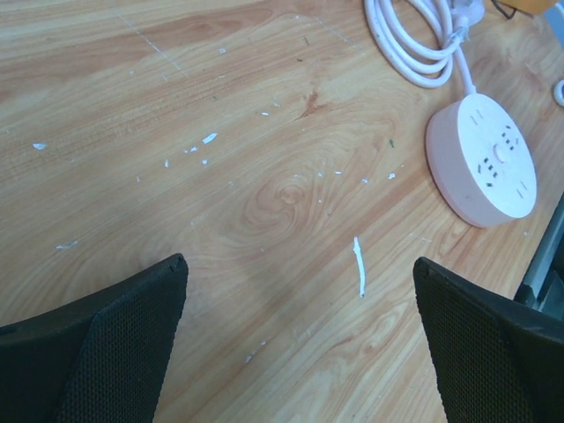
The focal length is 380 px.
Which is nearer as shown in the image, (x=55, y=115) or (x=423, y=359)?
(x=55, y=115)

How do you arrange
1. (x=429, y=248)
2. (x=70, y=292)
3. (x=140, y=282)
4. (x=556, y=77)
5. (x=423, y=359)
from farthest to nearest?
(x=556, y=77)
(x=429, y=248)
(x=423, y=359)
(x=70, y=292)
(x=140, y=282)

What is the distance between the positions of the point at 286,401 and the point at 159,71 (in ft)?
0.54

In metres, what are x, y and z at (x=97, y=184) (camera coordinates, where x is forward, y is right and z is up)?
(0.155, -0.074, 0.011)

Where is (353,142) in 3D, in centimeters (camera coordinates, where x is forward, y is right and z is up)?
(24.0, 4.6, 4.4)

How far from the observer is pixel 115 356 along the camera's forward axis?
95mm

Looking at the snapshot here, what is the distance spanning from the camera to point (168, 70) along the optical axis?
7.34 inches

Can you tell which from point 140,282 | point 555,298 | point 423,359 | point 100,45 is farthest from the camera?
point 555,298

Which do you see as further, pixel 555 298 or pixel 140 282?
pixel 555 298

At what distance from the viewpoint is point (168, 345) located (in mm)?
131

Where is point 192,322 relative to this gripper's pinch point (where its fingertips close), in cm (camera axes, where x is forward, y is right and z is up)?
(1.0, -4.3, -2.6)

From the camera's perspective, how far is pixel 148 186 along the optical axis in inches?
6.52

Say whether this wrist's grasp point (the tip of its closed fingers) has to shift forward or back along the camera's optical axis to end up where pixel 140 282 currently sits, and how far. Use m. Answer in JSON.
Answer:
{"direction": "back", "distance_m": 0.035}

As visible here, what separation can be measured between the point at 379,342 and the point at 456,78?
253mm

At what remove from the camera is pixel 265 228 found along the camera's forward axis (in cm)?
18.9

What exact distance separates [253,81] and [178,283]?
12.3 cm

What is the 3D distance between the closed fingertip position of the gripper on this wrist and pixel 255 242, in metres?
0.04

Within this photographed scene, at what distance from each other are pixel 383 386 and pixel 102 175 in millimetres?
172

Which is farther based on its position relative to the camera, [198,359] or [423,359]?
[423,359]

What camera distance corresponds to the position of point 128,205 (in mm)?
159

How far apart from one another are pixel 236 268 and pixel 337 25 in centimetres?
19.0

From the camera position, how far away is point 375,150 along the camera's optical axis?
24.9cm

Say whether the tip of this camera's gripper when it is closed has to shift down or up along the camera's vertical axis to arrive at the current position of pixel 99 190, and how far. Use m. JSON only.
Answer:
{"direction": "up", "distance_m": 0.028}

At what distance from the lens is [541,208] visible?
35.4 centimetres

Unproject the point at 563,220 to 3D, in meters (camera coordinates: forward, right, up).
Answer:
(0.366, 0.284, -0.009)

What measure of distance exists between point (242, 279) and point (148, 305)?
65 mm

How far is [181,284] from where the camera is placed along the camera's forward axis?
0.14 m
